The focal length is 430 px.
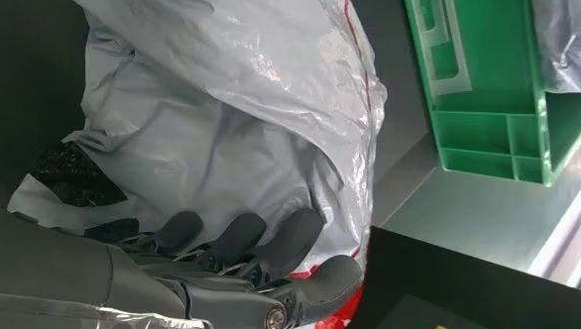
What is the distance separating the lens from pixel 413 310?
215mm

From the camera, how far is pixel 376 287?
0.774 feet

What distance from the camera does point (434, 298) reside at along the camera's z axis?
0.708ft

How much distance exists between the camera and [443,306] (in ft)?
0.692
